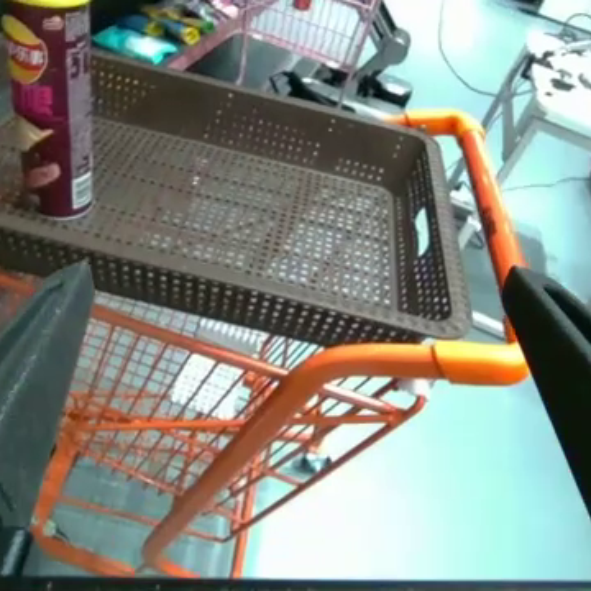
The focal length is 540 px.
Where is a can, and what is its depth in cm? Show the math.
Pixel: (51, 107)
Endpoints: (14, 110), (93, 108)
Size in the image = sqrt((93 - 14)^2 + (110 - 108)^2) = 79 px
Physical size: about 6.4 cm
Distance from the camera = focal length * physical size / size in the image = 540 * 6.4 / 79 = 43.7 cm
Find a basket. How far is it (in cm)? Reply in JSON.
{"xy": [233, 181], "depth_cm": 62.1}
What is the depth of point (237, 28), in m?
1.65
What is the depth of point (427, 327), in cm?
40.0
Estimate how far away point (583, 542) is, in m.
1.36
